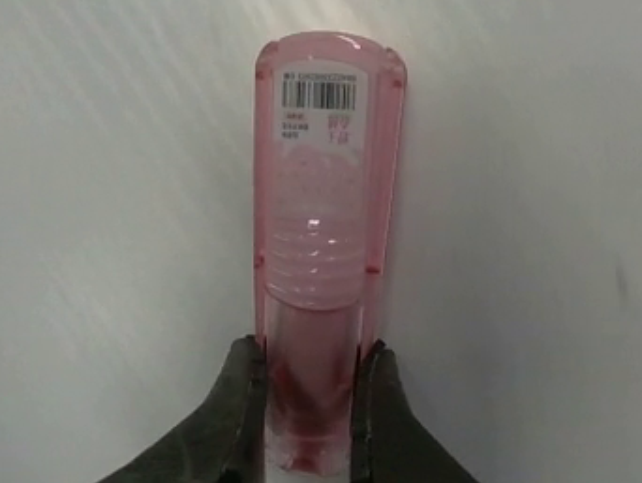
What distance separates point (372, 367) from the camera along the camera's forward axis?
5.02 inches

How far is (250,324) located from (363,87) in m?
0.052

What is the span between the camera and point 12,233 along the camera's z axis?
0.148 meters

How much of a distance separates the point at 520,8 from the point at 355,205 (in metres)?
0.048

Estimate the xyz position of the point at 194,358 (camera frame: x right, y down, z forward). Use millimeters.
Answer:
(-26, 24, 149)

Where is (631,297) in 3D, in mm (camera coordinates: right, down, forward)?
(61, 11, 143)

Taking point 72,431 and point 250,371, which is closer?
point 250,371

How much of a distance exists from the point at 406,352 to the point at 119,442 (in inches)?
2.46

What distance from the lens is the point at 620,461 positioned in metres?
0.148

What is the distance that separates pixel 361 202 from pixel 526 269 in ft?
0.122

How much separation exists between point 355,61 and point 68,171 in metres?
0.060

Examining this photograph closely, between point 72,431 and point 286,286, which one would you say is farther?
point 72,431

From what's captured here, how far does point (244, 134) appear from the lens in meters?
0.142

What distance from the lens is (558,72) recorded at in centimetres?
13.8

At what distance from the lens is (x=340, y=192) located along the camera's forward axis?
13.1 centimetres

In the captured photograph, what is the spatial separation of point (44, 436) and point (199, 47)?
0.086m

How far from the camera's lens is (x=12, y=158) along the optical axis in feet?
0.477

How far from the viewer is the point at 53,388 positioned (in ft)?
0.498

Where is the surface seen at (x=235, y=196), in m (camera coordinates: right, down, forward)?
(-0.016, -0.009, 0.144)

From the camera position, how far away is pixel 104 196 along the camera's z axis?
145 millimetres

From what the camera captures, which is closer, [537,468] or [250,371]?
[250,371]
